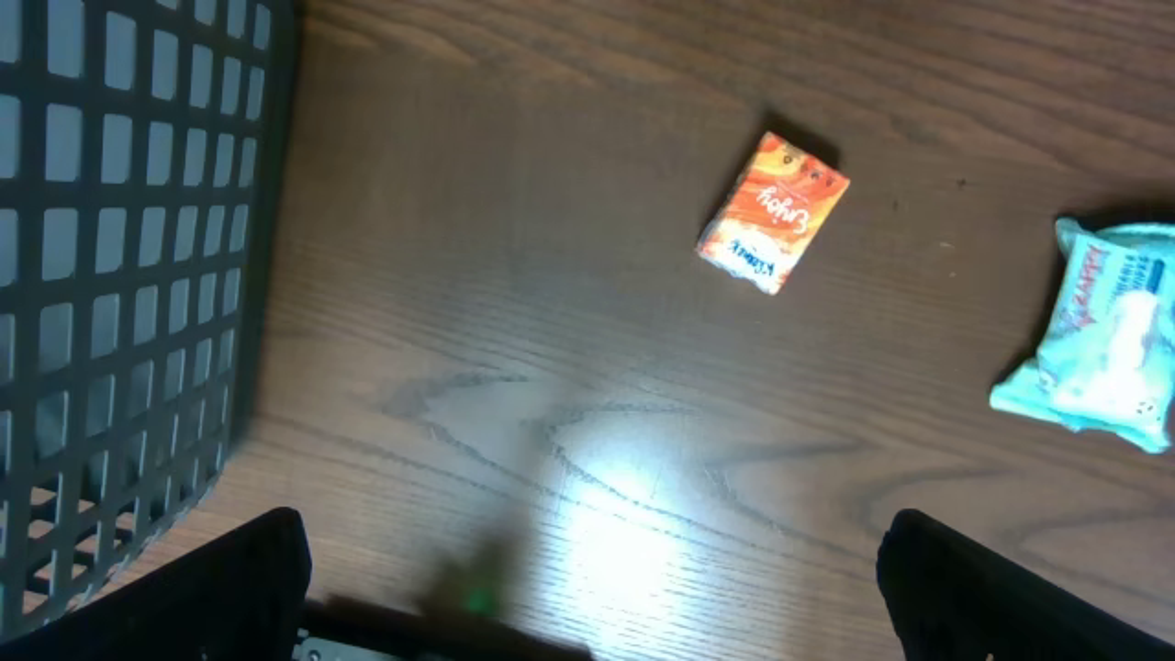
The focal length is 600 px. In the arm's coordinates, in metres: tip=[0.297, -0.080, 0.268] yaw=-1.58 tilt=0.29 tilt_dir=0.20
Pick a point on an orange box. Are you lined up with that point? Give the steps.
Orange box: at (760, 232)
Spot straight below the gripper: (619, 308)
Gap right in the picture ≈ 0.076 m
Gap up in the picture ≈ 0.048 m
Picture right, in the arm's axes = (cos(yaw), sin(yaw)) = (cos(-1.58), sin(-1.58)) = (-0.009, -1.000)
Picture up, in the arm's axes = (-sin(yaw), cos(yaw)) = (1.000, -0.009)
Move = gap right * picture right + gap up * picture up = 0.076 * (-0.009, -1.000) + 0.048 * (1.000, -0.009) = (0.047, -0.076) m
New position = tip + move = (0.297, -0.080) + (0.047, -0.076) = (0.344, -0.156) m
Distance to move = sqrt(0.047^2 + (-0.076)^2) = 0.089 m
Lined up (within 0.02 m)? 0.089 >= 0.02, so no
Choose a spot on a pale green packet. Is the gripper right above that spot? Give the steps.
Pale green packet: at (1095, 384)
Spot straight below the gripper: (619, 308)
Gap right in the picture ≈ 0.266 m
Gap up in the picture ≈ -0.034 m
Picture right, in the arm's axes = (cos(yaw), sin(yaw)) = (cos(-1.58), sin(-1.58)) = (-0.009, -1.000)
Picture up, in the arm's axes = (-sin(yaw), cos(yaw)) = (1.000, -0.009)
Move = gap right * picture right + gap up * picture up = 0.266 * (-0.009, -1.000) + (-0.034) * (1.000, -0.009) = (-0.036, -0.266) m
New position = tip + move = (0.297, -0.080) + (-0.036, -0.266) = (0.261, -0.346) m
Distance to move = sqrt((-0.036)^2 + (-0.266)^2) = 0.268 m
Lined up (within 0.02 m)? 0.268 >= 0.02, so no
